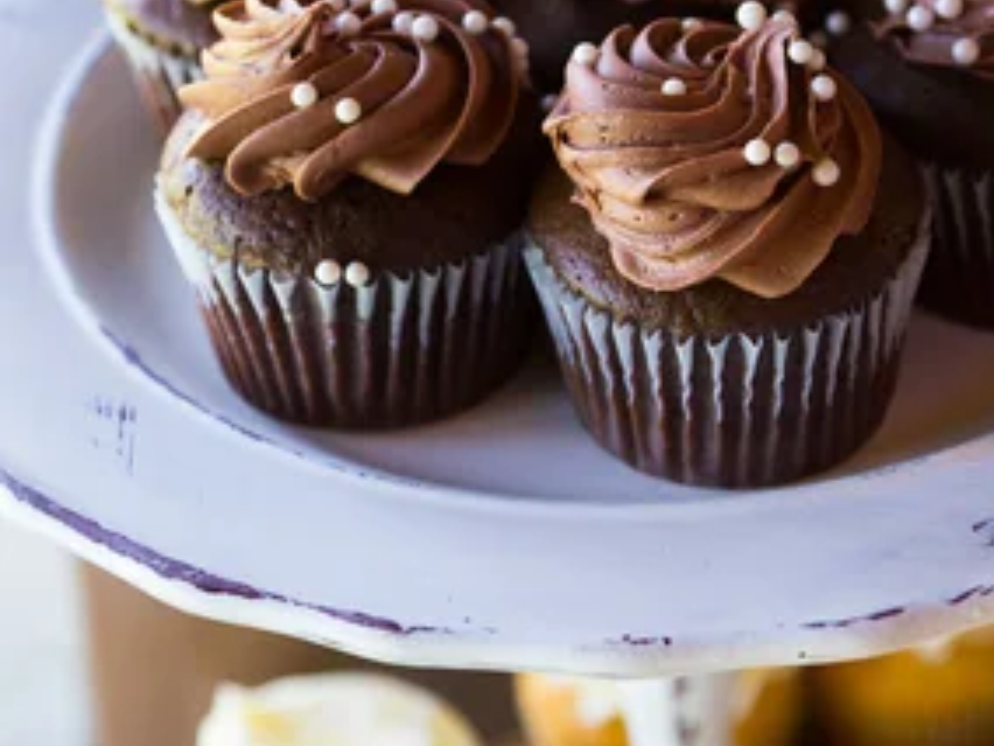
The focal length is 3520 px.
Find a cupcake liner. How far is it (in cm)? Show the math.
Location: (729, 383)
Edge pixels: (565, 383), (894, 383)
Apparent span = 894 - 565 = 329 px
Physical span ~ 5.5 cm
Depth = focal length * physical span / apparent span = 3520 * 5.5 / 329 = 58.8 cm
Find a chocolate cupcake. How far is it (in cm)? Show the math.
Location: (726, 250)
Edge pixels: (687, 19), (761, 485)
Apparent span = sqrt((761 - 687)**2 + (485 - 19)**2) = 472 px
Physical span ~ 7.8 cm
Depth = focal length * physical span / apparent span = 3520 * 7.8 / 472 = 58.2 cm
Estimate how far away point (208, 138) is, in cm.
58.8
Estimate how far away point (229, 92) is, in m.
0.592
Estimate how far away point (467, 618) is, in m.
0.543
